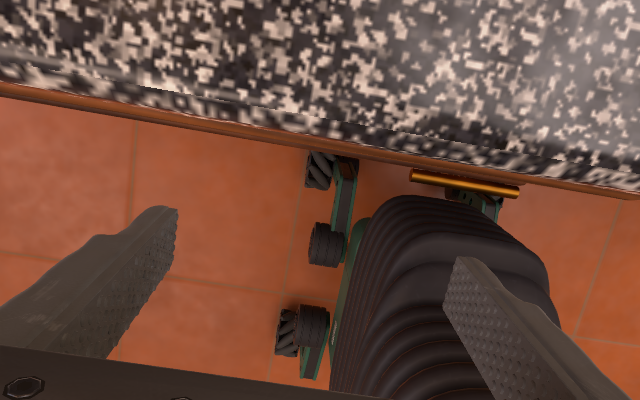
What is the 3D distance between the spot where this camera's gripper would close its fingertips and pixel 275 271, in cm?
107.7

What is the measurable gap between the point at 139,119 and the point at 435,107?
0.308m

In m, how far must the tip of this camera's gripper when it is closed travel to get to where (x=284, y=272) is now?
1.077

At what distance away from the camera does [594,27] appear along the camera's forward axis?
0.792ft

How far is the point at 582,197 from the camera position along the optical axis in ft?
3.981

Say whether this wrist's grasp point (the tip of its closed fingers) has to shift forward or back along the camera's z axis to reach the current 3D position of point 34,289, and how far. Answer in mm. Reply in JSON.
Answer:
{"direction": "back", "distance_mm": 80}

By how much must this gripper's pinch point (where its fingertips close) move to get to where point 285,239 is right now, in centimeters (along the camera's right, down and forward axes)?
(-8.9, 8.0, 103.5)

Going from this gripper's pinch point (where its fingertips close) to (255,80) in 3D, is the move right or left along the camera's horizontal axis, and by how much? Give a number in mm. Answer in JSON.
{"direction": "left", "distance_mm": 32}

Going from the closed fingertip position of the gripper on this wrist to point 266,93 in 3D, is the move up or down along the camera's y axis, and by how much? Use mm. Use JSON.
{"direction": "up", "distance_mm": 81}

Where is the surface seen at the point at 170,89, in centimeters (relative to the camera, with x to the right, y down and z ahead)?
(-8.0, -5.9, 24.7)

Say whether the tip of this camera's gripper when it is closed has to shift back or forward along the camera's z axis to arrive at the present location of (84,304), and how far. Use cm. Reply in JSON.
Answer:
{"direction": "back", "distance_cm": 8.1}

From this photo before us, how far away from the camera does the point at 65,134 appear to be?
3.712 ft

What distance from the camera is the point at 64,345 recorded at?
0.305 ft

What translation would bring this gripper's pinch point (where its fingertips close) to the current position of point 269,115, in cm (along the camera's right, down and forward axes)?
(-2.6, -7.1, 7.2)

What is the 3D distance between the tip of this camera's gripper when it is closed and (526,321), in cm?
8.0

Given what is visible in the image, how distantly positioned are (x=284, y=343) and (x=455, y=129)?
39.68 inches

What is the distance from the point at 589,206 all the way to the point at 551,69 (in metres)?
1.141

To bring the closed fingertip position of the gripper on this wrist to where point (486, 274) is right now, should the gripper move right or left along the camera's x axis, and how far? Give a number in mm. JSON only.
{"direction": "right", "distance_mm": 62}

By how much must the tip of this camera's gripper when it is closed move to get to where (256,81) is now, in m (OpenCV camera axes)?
(-0.032, -0.086, 0.060)

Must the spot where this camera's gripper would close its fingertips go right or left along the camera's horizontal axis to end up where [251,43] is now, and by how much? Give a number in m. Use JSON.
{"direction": "left", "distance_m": 0.033}
